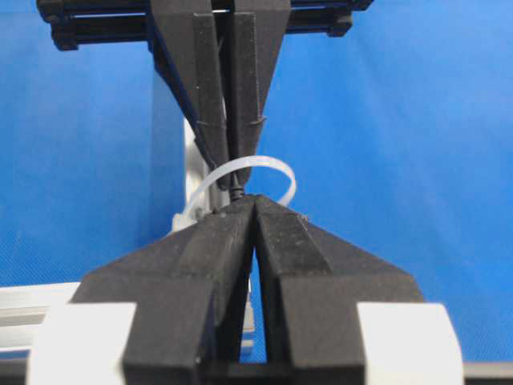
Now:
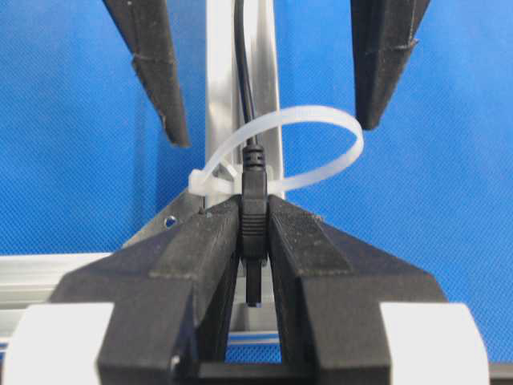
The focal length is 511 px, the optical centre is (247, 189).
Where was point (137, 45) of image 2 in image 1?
moved
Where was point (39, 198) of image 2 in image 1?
[54, 250]
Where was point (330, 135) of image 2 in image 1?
[283, 194]
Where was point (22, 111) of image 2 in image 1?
[39, 185]
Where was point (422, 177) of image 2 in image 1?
[356, 222]
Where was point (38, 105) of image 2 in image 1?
[53, 180]
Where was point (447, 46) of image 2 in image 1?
[372, 124]
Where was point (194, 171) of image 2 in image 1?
[176, 215]
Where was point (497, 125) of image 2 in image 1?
[413, 181]
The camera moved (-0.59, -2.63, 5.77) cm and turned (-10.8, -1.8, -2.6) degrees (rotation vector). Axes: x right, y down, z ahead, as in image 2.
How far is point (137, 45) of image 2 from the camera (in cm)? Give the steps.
Same point in image 1: it moved, so can't triangulate
Estimated depth ≈ 10.9 cm
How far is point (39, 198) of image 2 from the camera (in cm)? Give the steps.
Same point in image 1: (54, 250)
Lens distortion: small
Without the rotation = (54, 250) rotated by (10.8, 1.8, 2.6) degrees = (72, 145)
Disparity in y = 145 − 198 = -53 px
Pixels from centre = 145 − 189 = -44 px
Depth = (focal length × move down − pixels from centre × move ahead) ÷ disparity = (511 × (-2.63) − (-44) × 5.77) ÷ (-53) = (-1343.93 − (-253.88)) ÷ (-53) = -1090.05 ÷ (-53) = 20.6 cm
